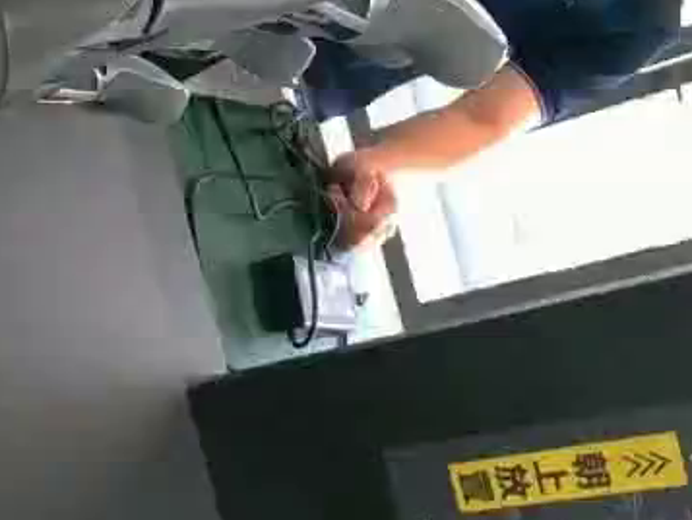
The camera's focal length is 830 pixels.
From the camera, how far is point x=497, y=379? About 35.0 cm
From the camera, how far is point x=384, y=441? About 36.9 cm
From the camera, how far is point x=582, y=519? About 34.0 cm
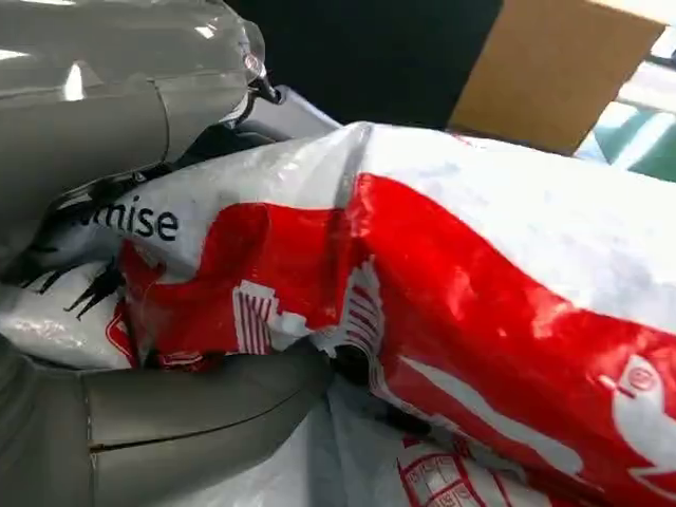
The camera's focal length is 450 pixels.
From the camera, how far is point x=370, y=68? About 23.9 cm
From the camera, how far is point x=399, y=117? About 25.7 cm
From the camera, how far is point x=315, y=29? About 22.9 cm
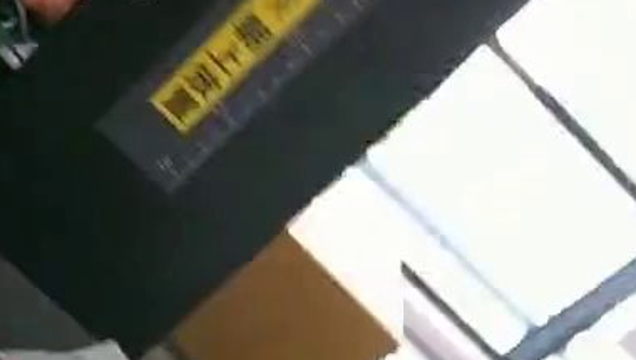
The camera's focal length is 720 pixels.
From the camera, how far is point x=54, y=66? About 32.6 cm
From the camera, how far is point x=29, y=10? About 59.8 cm
From the camera, how far is point x=353, y=74? About 31.9 cm
